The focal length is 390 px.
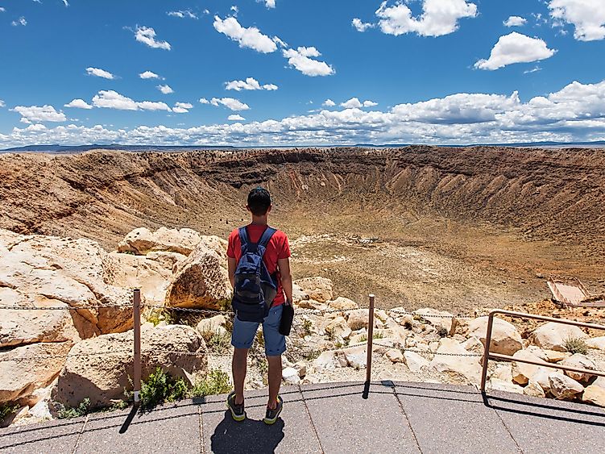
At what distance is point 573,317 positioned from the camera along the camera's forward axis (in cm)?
1518

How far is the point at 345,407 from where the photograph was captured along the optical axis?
4.42 m

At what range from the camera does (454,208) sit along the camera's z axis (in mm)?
48010

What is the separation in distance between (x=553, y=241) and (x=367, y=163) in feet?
115

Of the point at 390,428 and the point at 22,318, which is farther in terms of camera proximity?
the point at 22,318

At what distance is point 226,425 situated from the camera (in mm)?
4041

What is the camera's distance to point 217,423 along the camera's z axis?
4.06 metres

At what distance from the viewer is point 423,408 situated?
4429 millimetres

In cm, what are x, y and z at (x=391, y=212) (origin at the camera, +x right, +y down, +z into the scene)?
(1158, -188, 4952)

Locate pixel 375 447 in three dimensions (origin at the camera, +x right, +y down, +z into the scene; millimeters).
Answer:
(724, 2188, 3820)

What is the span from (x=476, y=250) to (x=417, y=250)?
16.4ft

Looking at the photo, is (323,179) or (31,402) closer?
(31,402)

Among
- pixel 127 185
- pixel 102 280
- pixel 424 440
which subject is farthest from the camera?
pixel 127 185

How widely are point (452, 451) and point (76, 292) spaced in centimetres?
598

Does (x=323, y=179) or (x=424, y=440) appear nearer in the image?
(x=424, y=440)

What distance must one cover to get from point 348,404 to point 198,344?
2.31m

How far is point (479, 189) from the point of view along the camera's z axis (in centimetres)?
4986

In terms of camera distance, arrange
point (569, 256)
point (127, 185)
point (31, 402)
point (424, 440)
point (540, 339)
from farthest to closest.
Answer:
1. point (127, 185)
2. point (569, 256)
3. point (540, 339)
4. point (31, 402)
5. point (424, 440)

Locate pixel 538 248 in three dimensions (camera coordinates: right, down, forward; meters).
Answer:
(20.16, 1.85, 32.35)

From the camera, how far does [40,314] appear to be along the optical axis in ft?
18.2

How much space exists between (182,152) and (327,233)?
126 feet

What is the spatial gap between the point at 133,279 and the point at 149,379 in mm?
7096

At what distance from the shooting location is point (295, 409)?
14.2 ft
